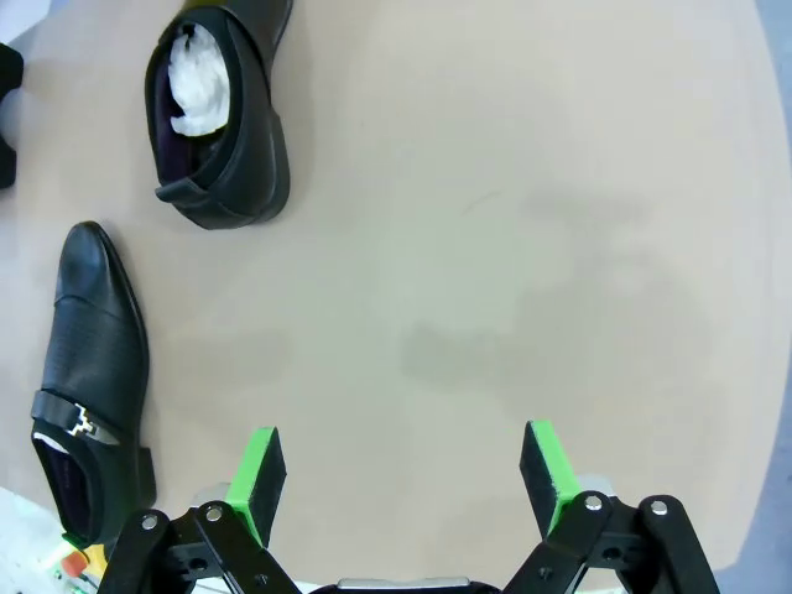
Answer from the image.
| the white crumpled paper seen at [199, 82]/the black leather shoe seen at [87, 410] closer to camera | white crumpled paper |
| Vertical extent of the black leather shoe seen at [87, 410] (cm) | 9.3 |
